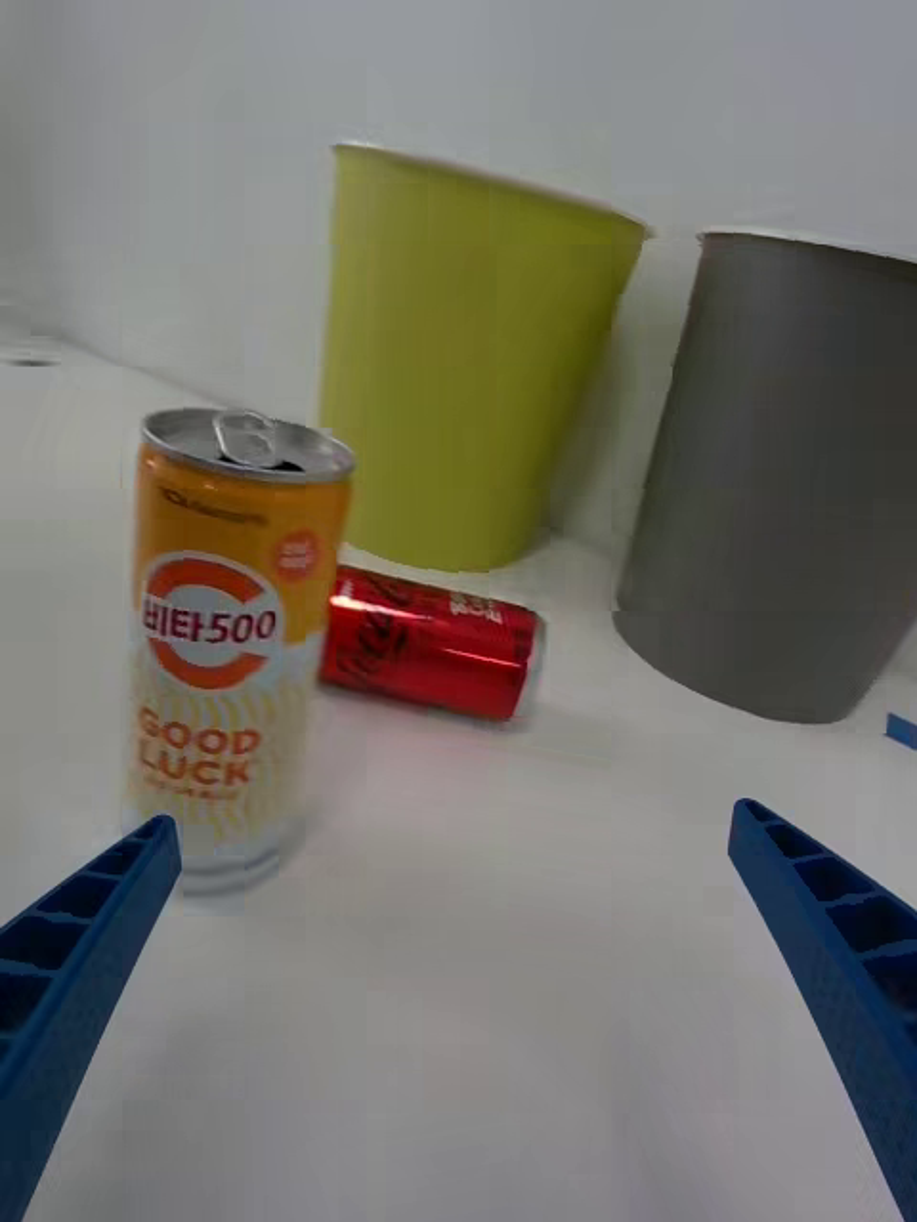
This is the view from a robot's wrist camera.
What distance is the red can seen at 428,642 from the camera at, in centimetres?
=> 31.4 centimetres.
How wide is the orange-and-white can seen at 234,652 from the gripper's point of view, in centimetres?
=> 4.7 centimetres.
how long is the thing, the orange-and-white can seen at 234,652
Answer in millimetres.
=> 138 millimetres.
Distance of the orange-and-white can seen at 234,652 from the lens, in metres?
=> 0.183 metres.
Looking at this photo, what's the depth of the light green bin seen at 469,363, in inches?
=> 16.7 inches.
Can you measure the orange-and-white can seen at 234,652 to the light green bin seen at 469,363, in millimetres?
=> 292 millimetres.
